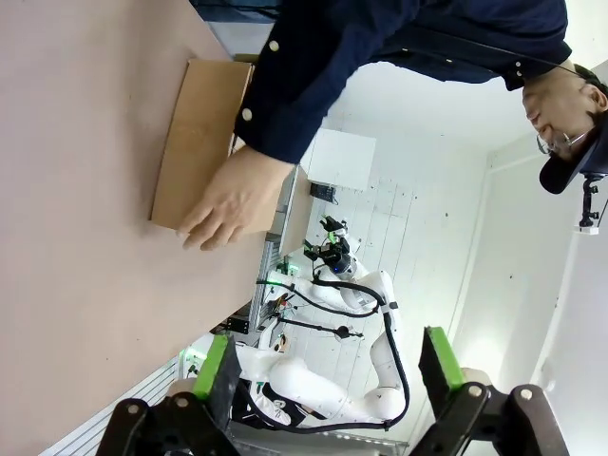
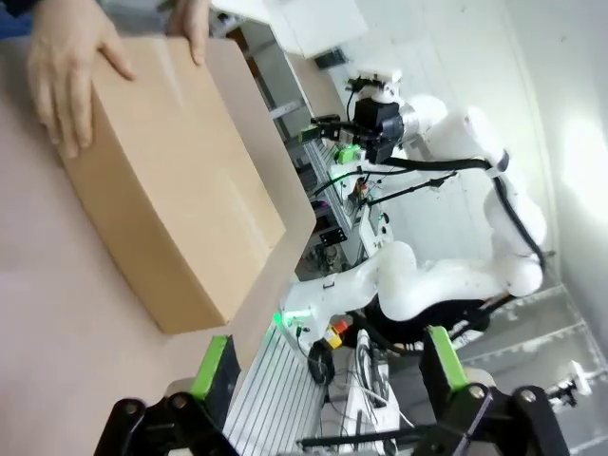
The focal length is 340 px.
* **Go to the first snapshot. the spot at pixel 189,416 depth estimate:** 9 cm
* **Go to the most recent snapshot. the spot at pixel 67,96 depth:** 26 cm
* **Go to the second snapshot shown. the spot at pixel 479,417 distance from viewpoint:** 8 cm
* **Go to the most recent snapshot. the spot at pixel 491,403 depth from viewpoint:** 8 cm
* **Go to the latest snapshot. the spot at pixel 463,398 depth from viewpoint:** 9 cm
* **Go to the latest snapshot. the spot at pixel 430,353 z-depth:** 12 cm
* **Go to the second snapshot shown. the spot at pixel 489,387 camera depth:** 9 cm
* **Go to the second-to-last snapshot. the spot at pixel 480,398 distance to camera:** 9 cm
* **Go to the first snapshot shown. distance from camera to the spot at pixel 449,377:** 10 cm
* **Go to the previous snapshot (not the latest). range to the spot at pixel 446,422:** 8 cm
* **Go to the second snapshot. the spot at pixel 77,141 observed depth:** 31 cm
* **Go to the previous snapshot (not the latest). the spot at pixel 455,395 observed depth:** 9 cm
